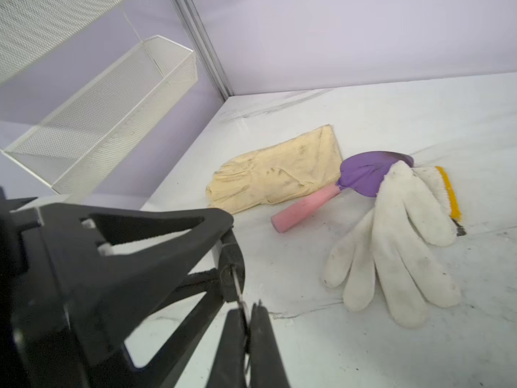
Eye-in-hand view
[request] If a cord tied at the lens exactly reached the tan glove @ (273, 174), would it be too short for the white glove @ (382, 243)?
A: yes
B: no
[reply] B
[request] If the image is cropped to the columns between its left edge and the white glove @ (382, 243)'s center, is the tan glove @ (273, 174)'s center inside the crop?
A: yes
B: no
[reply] A
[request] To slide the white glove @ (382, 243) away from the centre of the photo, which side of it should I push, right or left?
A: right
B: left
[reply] B
